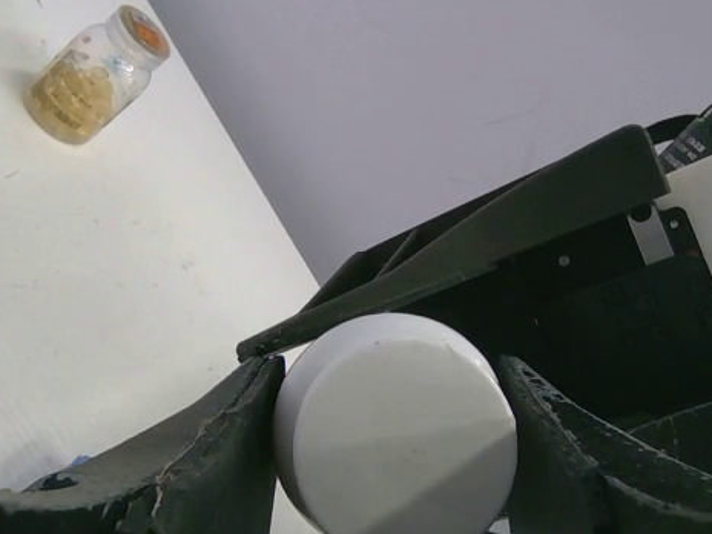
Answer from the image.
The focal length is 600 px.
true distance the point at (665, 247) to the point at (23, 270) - 33.1 cm.
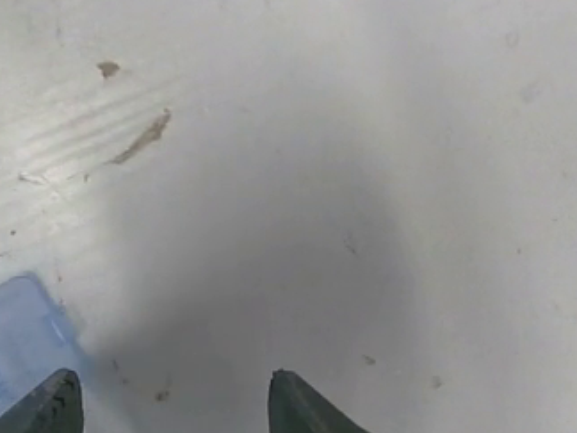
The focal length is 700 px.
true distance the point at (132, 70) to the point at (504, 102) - 8.1 cm.
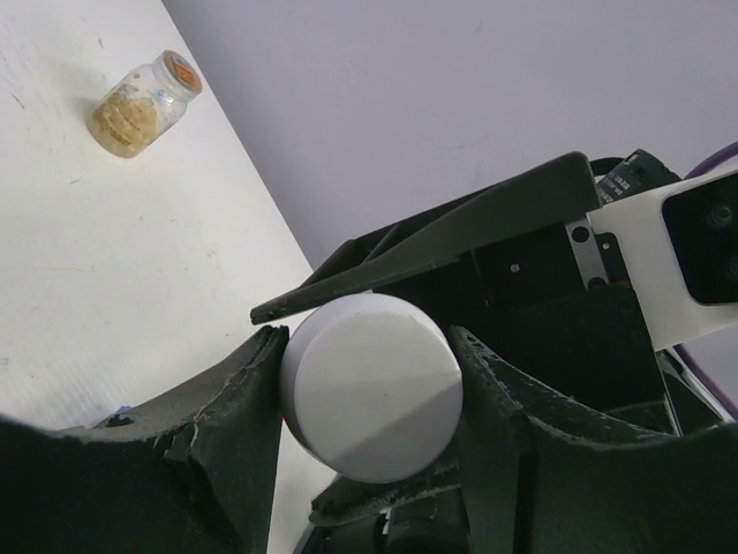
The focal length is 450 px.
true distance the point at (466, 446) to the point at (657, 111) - 55.4 cm.
